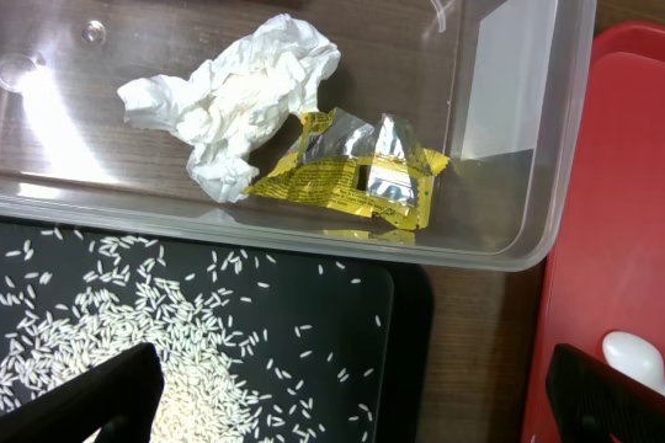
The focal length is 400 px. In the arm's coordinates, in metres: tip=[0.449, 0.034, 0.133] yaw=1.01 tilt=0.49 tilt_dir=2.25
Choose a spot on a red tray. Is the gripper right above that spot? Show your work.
Red tray: at (648, 272)
Going straight down, the gripper lands at: (315, 282)
Gap right in the picture ≈ 0.233 m
Gap up in the picture ≈ 0.003 m
Picture right, in the arm's axes = (cos(yaw), sin(yaw)) = (cos(1.01), sin(1.01)) = (0.532, 0.847)
Picture up, in the arm's axes = (-sin(yaw), cos(yaw)) = (-0.847, 0.532)
Move = gap right × picture right + gap up × picture up = 0.233 × (0.532, 0.847) + 0.003 × (-0.847, 0.532) = (0.121, 0.199) m
New position = tip + move = (0.449, 0.034) + (0.121, 0.199) = (0.570, 0.233) m
Length of the move = √(0.121² + 0.199²) = 0.233 m
Lined up (within 0.02 m)? 0.233 ≥ 0.02, so no
